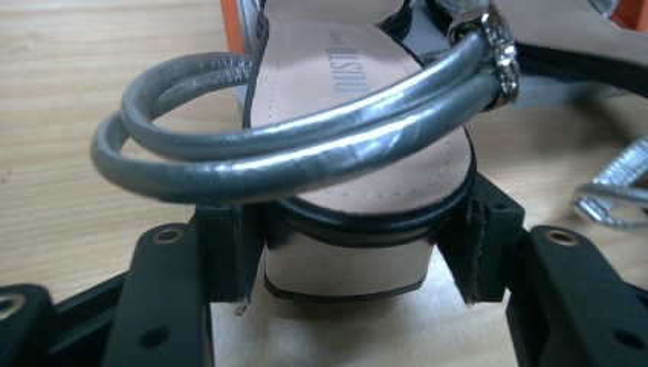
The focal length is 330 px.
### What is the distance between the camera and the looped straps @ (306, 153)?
0.057 metres.

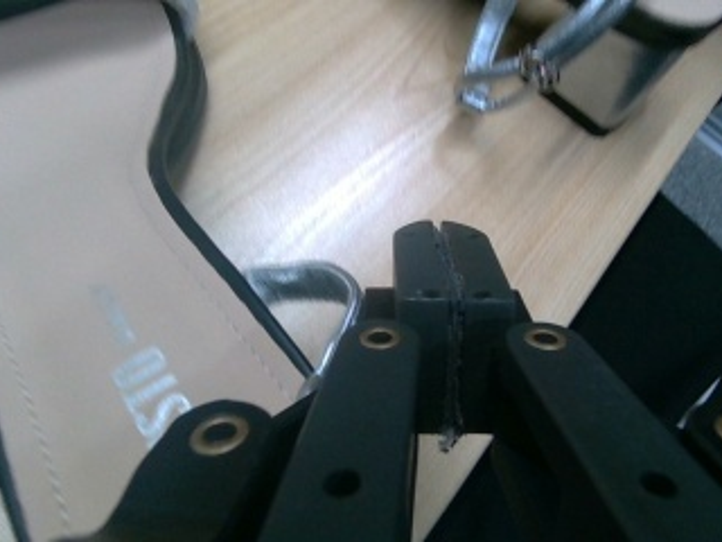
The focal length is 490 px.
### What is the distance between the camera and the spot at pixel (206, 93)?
0.173 metres.

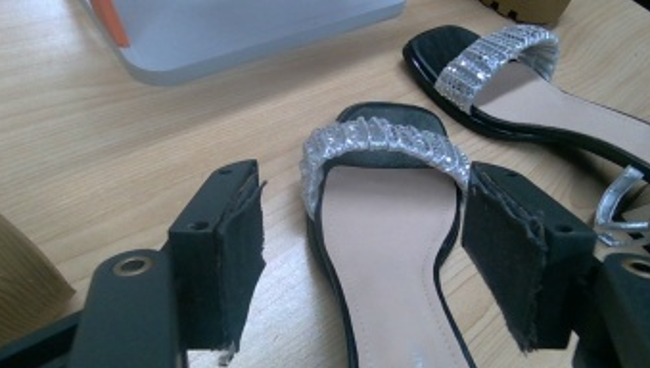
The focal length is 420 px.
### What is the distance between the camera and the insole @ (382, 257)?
0.199 metres.

